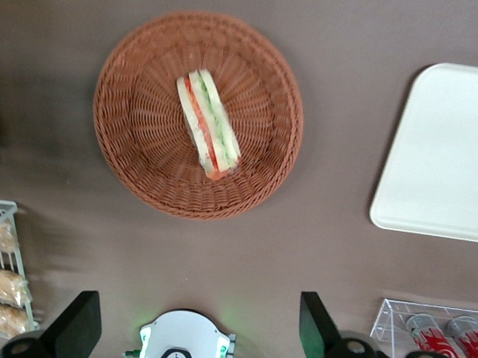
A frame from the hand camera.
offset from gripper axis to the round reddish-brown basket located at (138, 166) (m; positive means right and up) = -0.128, 0.023
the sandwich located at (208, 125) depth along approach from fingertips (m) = 0.291
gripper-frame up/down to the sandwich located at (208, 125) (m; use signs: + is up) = 0.086
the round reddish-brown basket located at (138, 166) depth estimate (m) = 0.539
